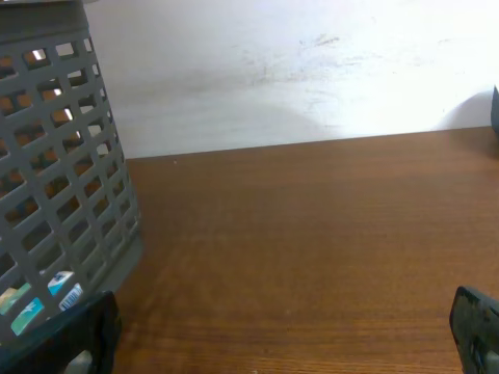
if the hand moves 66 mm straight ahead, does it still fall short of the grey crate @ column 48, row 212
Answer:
Yep
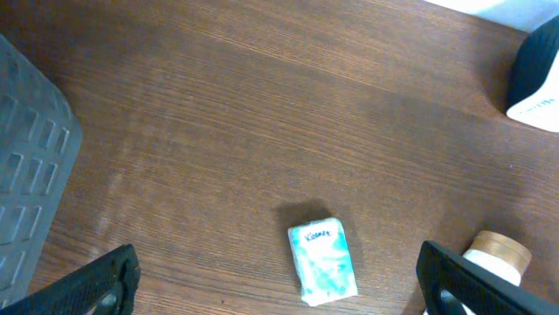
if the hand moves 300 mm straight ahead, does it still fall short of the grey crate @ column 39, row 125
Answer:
Nope
